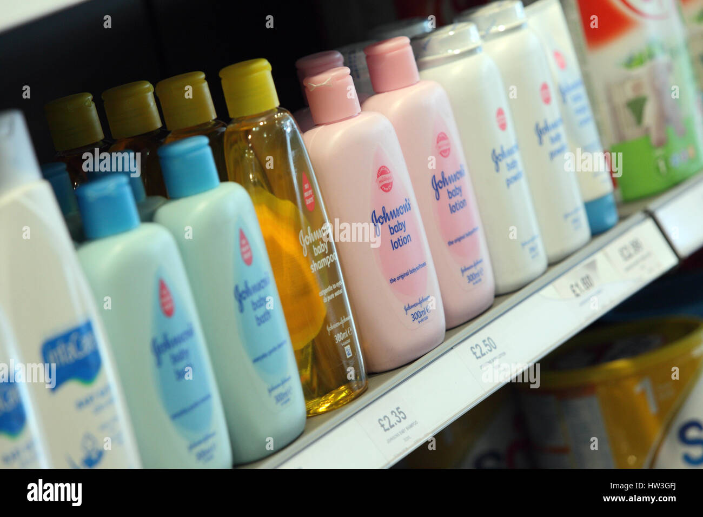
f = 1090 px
the blurred product in background seen at [488, 149] / the blue bottle cap seen at [107, 206] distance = 262 mm
the white bottle with blue cap seen at [232, 299] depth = 548 mm
more distant of the blue bottle cap seen at [107, 206] / the yellow baby oil bottle seen at [292, 233] = the yellow baby oil bottle
viewer distance to the spot at [95, 205] = 513 mm
farther object (the pink baby lotion bottle seen at [375, 223] | the spot at [662, 120]) = the spot at [662, 120]
distance from camera to the blurred product in background seen at [488, 149] = 677 mm
the pink bottle cap seen at [332, 95] camera distance = 607 mm
